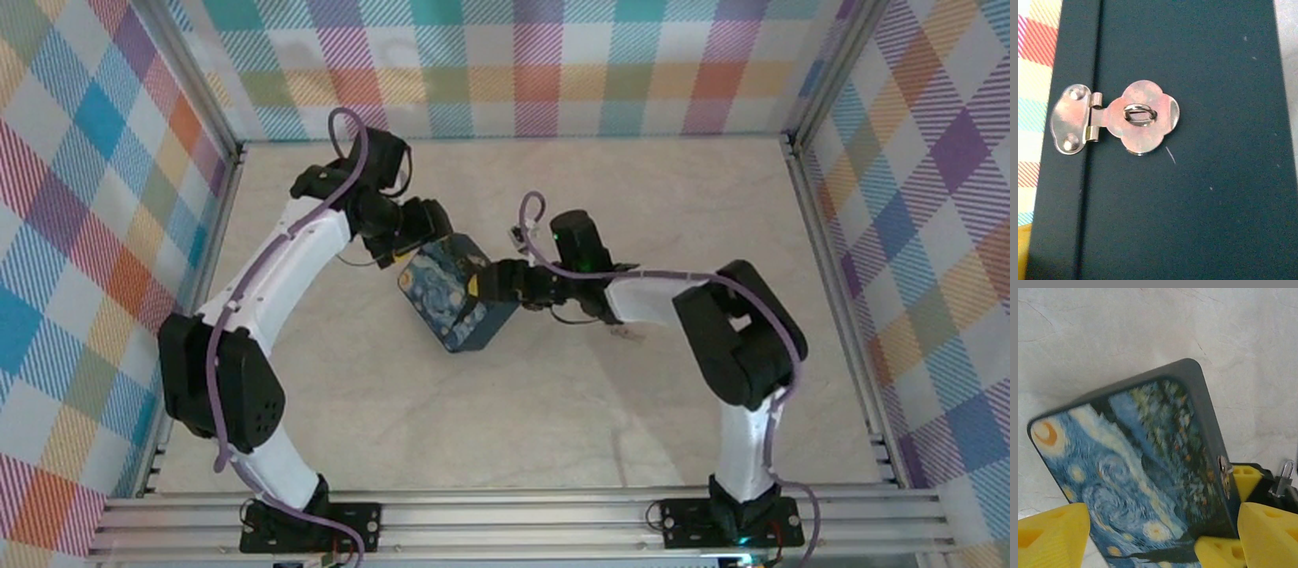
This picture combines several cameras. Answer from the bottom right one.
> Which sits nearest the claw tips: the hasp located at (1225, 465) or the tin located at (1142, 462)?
The tin
